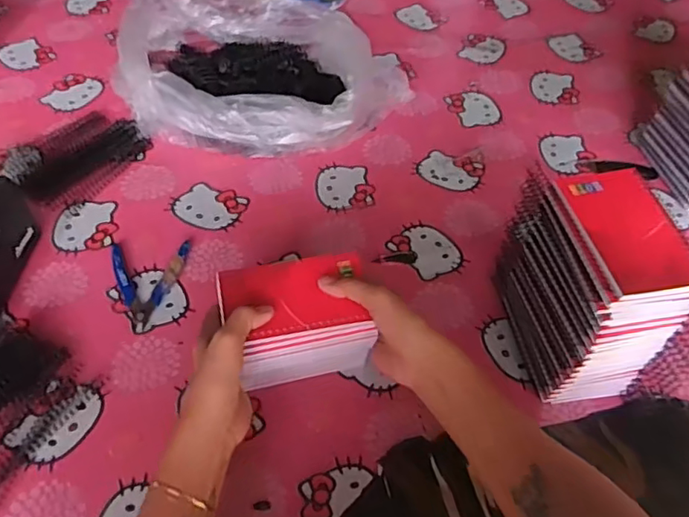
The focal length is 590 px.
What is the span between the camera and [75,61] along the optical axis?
0.943 metres

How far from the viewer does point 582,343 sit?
513mm

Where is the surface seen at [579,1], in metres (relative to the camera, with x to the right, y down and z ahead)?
(0.442, -0.481, 1.122)

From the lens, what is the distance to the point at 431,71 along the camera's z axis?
955mm

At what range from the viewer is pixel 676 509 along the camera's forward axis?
530 millimetres

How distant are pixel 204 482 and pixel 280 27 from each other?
705 millimetres

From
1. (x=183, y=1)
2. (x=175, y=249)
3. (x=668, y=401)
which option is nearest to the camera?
(x=668, y=401)

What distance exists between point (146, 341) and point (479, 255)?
0.395m

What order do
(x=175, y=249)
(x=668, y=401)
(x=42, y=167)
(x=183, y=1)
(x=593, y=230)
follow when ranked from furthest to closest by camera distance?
(x=183, y=1) > (x=42, y=167) > (x=175, y=249) > (x=668, y=401) > (x=593, y=230)

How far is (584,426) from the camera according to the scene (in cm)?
58.0

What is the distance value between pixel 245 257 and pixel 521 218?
317 millimetres

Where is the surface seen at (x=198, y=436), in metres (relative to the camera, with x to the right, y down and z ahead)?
(-0.111, 0.136, 0.439)

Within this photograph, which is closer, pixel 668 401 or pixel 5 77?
pixel 668 401

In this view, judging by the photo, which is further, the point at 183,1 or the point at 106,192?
the point at 183,1

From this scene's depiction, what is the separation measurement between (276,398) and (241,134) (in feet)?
1.178

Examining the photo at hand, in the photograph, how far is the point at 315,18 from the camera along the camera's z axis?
897 millimetres

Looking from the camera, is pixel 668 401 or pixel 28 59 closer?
pixel 668 401

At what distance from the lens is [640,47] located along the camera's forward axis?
3.391ft

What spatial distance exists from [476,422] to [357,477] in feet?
0.454

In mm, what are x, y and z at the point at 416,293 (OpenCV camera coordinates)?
(83, 42, 675)

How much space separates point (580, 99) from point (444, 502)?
678mm

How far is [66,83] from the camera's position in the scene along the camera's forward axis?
90.2 cm

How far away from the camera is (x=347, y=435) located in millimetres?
563
